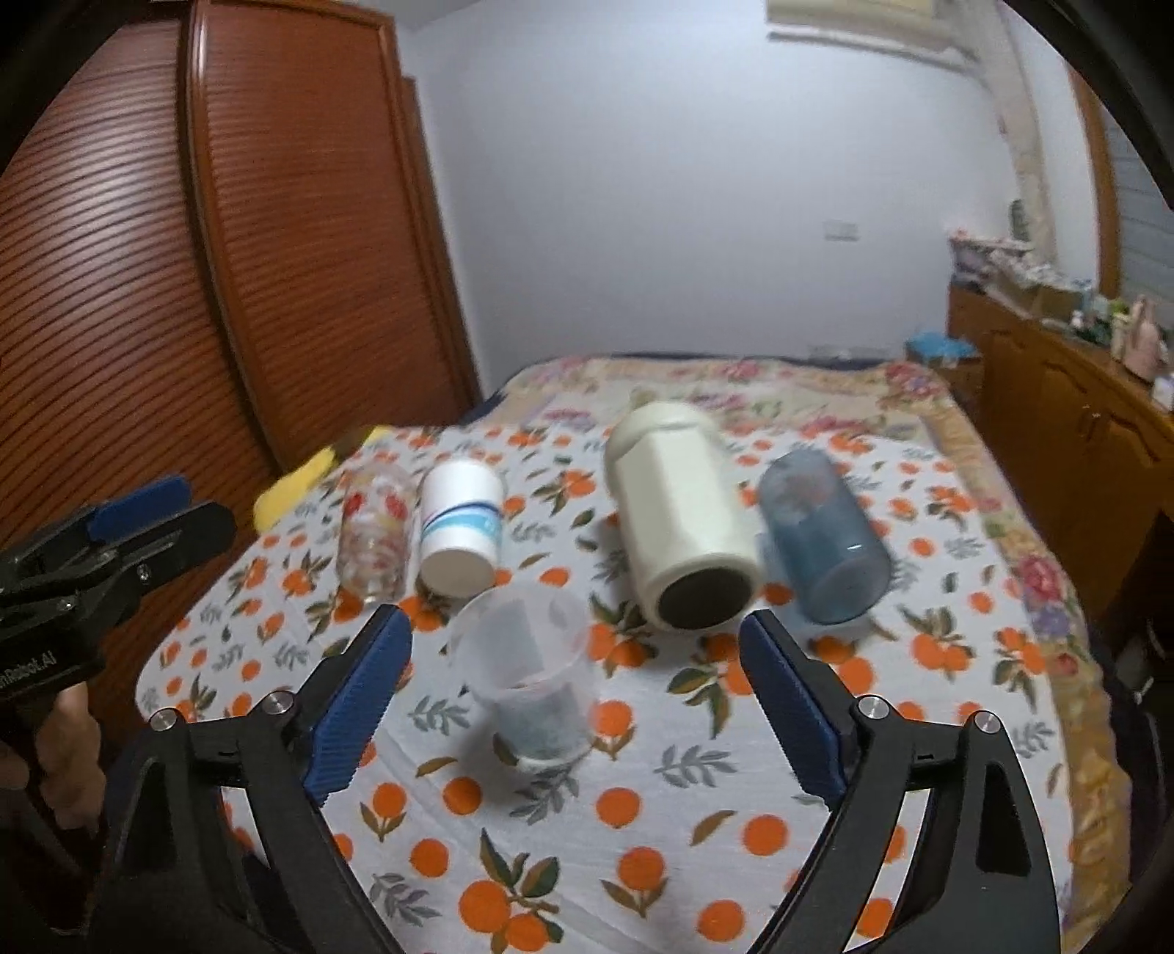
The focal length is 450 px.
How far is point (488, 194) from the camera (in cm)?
194.2
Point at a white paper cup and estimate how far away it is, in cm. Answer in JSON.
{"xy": [458, 541], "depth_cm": 27.6}
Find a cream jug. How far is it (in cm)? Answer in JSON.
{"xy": [683, 523], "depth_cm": 22.6}
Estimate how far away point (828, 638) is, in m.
0.22
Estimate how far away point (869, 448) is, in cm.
37.5
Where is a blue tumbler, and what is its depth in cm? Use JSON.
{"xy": [821, 541], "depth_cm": 22.0}
